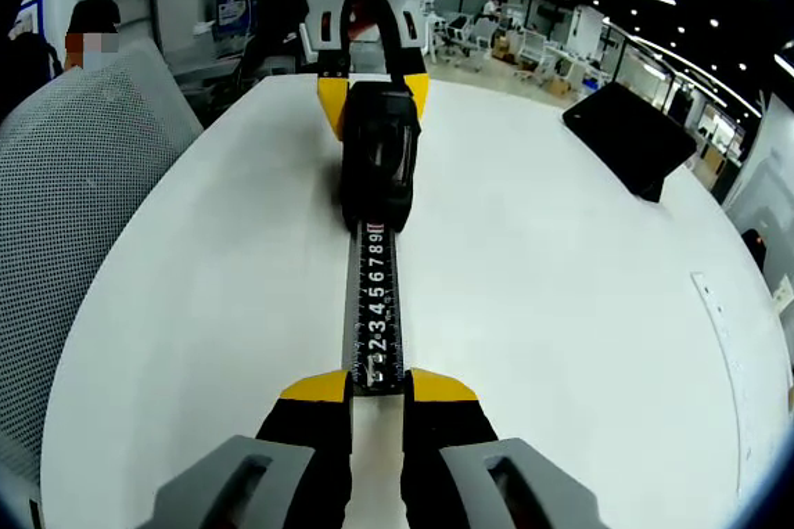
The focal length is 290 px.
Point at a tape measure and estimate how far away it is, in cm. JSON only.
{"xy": [377, 364], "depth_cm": 12.2}
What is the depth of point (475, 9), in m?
3.89
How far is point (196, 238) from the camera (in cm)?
18.2
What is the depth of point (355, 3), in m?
0.19
